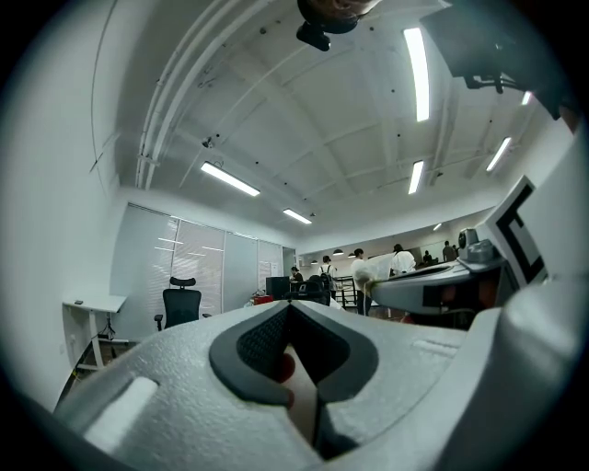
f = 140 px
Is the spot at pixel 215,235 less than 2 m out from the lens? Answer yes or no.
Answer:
No
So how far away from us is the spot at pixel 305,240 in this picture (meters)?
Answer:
5.92 m
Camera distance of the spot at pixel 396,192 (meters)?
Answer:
4.24 m
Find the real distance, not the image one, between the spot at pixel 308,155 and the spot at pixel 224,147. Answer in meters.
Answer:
1.92 m
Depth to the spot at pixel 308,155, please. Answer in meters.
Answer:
3.06 m
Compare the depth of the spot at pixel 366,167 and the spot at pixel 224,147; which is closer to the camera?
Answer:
The spot at pixel 224,147
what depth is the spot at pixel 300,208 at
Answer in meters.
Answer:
4.94 m
